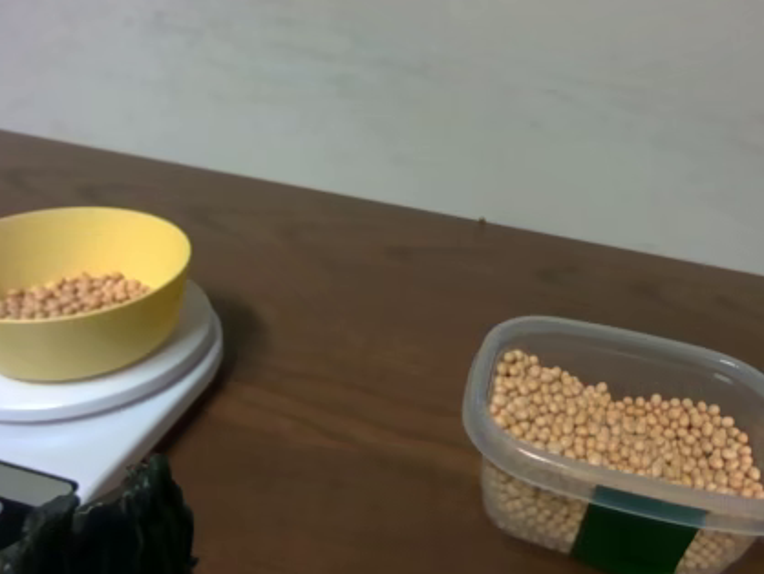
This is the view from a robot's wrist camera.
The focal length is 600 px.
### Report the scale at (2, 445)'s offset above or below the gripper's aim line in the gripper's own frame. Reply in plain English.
It's 103 millimetres down in the gripper's frame.

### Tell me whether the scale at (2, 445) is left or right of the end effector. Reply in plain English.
It's left for the scale.

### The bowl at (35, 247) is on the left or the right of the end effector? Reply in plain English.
Going by the photo, left.

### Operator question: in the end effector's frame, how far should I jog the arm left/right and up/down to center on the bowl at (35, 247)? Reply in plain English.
The gripper should go 247 millimetres left and 42 millimetres down.

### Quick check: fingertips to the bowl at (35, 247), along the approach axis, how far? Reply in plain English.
244 millimetres along the approach axis.

